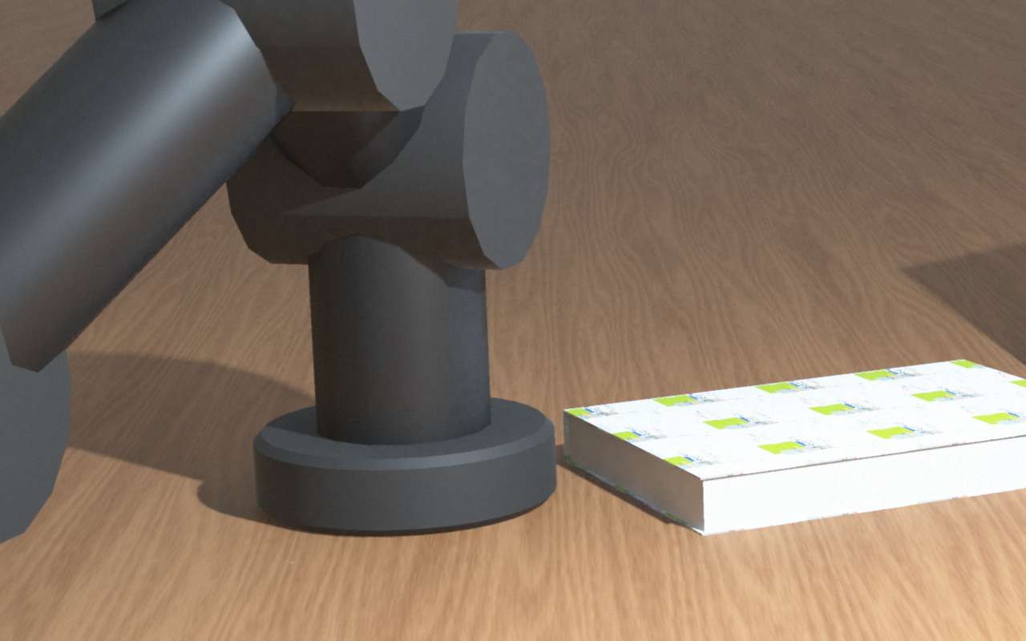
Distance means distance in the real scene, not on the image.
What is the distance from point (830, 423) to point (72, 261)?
384mm

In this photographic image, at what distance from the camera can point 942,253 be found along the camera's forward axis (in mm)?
1787

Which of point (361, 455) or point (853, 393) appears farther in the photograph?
point (853, 393)

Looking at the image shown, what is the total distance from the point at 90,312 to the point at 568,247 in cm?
91.5

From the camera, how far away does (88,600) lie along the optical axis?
1.033 m

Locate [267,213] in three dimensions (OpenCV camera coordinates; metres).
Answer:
(-0.108, -0.047, 1.119)

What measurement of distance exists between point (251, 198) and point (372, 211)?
58mm

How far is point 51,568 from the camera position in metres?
1.081

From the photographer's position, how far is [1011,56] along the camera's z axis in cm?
326.8

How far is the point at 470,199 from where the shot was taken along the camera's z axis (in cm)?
108.5

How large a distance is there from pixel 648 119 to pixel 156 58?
174.7cm

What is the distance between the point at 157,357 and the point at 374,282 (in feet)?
1.441

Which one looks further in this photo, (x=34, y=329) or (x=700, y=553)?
(x=700, y=553)

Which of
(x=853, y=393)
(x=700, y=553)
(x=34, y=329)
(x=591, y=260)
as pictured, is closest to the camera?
(x=34, y=329)

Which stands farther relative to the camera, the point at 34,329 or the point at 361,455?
the point at 361,455

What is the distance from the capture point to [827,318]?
1567mm

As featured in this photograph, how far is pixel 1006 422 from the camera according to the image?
3.823 feet

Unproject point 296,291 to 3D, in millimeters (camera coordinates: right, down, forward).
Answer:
(-148, -20, 1737)

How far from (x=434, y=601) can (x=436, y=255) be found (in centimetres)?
17.2

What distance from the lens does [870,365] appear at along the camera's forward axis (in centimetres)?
142.4

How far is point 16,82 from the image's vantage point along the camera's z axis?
3.451 meters

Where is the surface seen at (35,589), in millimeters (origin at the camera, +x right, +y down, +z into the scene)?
(-198, 111, 1051)

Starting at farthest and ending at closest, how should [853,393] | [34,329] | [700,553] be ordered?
1. [853,393]
2. [700,553]
3. [34,329]
